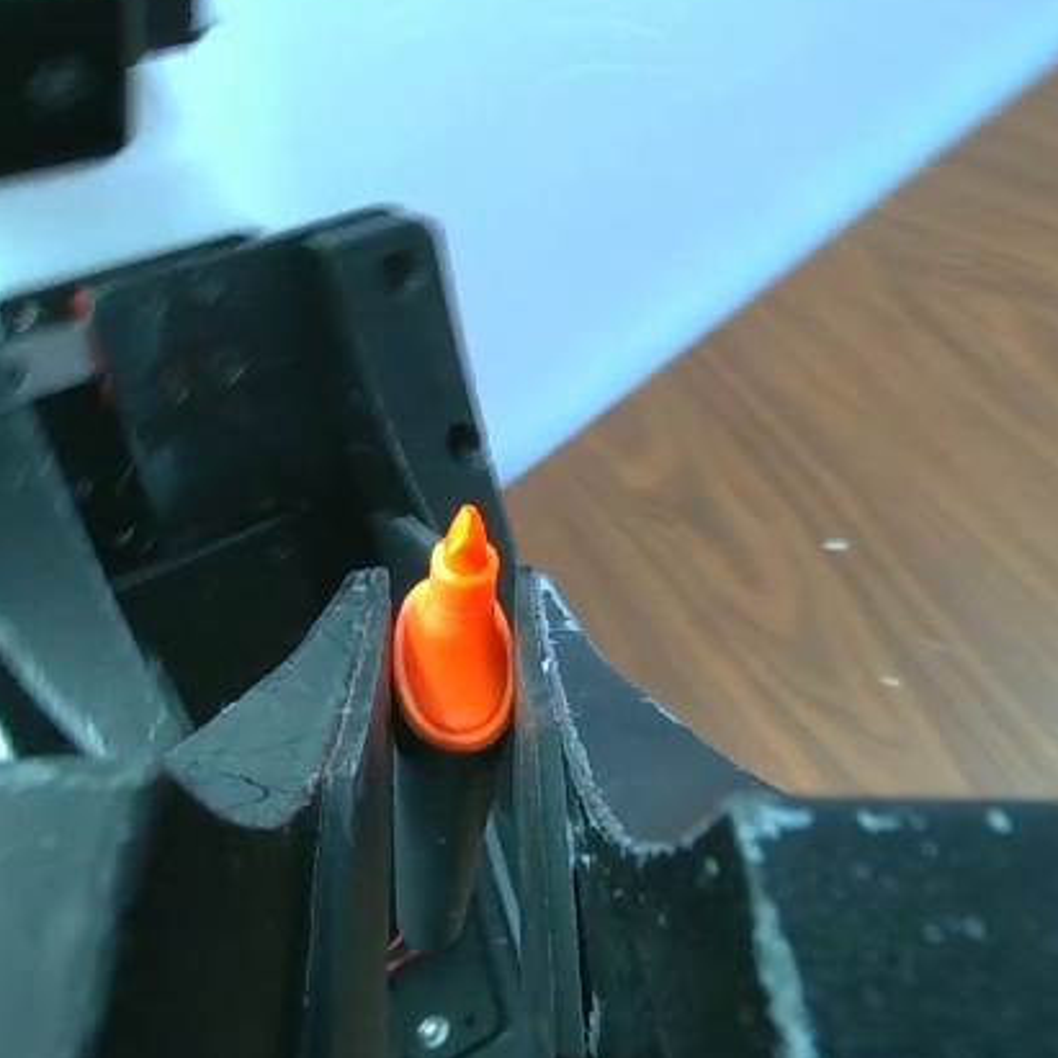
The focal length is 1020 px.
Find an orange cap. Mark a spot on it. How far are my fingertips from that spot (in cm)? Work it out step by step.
Where the fingertips would meet: pixel (456, 593), depth ~ 14.9 cm
Orange cap: pixel (454, 642), depth ~ 12.4 cm
Forward = object depth - fingertip depth = 12.4 - 14.9 = -2.5 cm
Right of the fingertips ~ 0.0 cm
Down from the fingertips ~ 0.3 cm
Distance = sqrt(forward**2 + right**2 + down**2) = sqrt((-2.5)**2 + 0.0**2 + 0.3**2) = 2.5 cm
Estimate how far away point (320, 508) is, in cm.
19.4
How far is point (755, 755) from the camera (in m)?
0.492
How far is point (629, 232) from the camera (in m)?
0.703
